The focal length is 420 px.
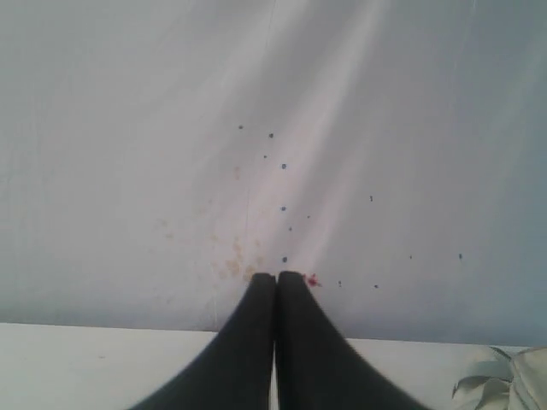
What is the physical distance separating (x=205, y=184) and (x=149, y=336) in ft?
0.99

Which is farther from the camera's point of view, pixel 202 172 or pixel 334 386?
pixel 202 172

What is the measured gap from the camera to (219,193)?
0.76 meters

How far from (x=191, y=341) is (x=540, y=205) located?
0.70 meters

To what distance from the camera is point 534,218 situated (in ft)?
2.64

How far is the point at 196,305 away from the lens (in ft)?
2.74

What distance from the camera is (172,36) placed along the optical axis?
680mm

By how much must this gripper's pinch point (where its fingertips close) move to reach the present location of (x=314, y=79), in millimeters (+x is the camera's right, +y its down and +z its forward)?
(69, -212, 590)

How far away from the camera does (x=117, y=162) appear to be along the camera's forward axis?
73.6 centimetres

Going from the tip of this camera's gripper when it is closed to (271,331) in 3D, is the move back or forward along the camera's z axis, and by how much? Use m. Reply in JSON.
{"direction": "back", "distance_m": 0.030}

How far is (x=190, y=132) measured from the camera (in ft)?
2.38

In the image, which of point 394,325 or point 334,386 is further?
point 394,325

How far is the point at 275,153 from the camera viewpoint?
2.444 ft

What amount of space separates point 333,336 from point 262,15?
664 mm

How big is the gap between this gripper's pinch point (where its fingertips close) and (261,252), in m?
0.69

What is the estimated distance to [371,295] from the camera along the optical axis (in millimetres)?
839

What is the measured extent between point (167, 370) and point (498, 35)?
0.77 metres

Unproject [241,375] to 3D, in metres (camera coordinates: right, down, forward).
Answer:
(-0.005, 0.031, 0.069)

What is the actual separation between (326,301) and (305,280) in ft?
0.20

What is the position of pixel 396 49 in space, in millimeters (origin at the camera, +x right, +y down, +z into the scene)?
(205, -227, 702)

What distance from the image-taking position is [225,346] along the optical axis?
78mm

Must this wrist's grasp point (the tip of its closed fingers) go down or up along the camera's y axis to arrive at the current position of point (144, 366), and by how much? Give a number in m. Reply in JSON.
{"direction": "down", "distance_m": 0.263}

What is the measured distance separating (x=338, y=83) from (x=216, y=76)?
8.11 inches

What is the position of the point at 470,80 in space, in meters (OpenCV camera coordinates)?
(0.338, -0.179, 0.723)

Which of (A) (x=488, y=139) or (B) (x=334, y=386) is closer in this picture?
(B) (x=334, y=386)
